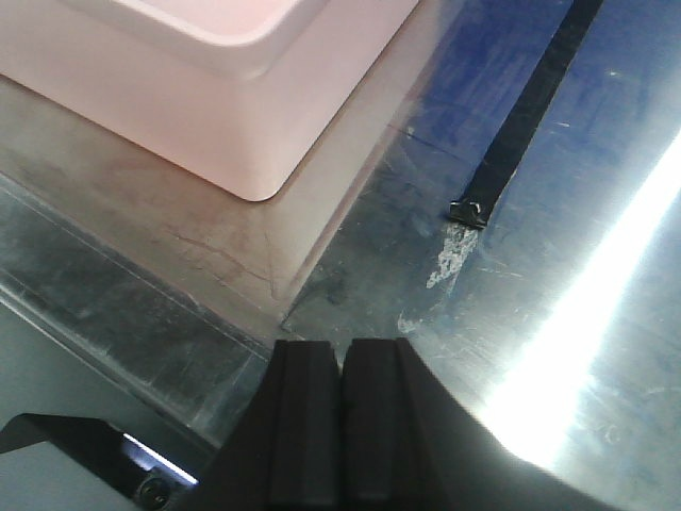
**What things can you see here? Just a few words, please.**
Pink bin, brown sheet, shiny metal surface, black strip, dark gripper

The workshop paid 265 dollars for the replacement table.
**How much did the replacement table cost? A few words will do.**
265 dollars

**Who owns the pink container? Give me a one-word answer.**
Unknown

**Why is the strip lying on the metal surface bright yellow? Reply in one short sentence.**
The strip is actually black, not yellow.

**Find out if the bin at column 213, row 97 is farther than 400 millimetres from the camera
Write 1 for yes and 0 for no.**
0

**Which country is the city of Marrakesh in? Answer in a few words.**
It's in Morocco

